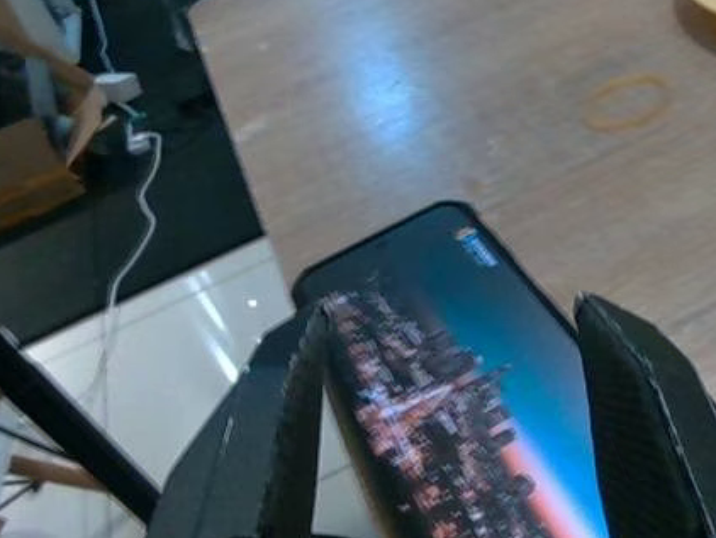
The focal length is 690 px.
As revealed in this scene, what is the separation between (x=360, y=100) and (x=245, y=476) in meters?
0.303

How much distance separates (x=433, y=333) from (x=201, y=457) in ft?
0.479

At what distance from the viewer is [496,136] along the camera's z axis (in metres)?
0.298

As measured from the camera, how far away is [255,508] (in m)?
0.071

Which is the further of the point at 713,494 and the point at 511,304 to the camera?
the point at 511,304

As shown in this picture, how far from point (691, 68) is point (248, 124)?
222 mm

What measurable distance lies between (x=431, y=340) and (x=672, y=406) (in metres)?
0.140

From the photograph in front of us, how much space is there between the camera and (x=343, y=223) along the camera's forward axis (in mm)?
287

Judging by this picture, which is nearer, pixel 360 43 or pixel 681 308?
pixel 681 308

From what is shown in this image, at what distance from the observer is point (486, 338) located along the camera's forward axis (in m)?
0.211

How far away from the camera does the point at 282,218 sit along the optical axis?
30.5 cm

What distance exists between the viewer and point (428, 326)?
22.0cm

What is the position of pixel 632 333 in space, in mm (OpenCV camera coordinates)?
(36, 8, 88)

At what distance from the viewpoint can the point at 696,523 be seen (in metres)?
0.066

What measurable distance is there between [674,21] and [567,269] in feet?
0.565

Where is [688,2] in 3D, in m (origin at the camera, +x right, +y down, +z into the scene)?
(0.166, -0.134, 0.331)

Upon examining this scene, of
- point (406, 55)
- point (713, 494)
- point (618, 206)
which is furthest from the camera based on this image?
point (406, 55)

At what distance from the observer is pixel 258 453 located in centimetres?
7.5

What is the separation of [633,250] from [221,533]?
0.192m

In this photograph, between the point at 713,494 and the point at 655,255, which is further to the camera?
the point at 655,255

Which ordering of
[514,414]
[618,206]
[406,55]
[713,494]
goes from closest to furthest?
[713,494] → [514,414] → [618,206] → [406,55]

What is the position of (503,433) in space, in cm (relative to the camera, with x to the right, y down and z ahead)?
(3.9, 4.4, 18.5)

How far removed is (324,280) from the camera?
0.249 metres
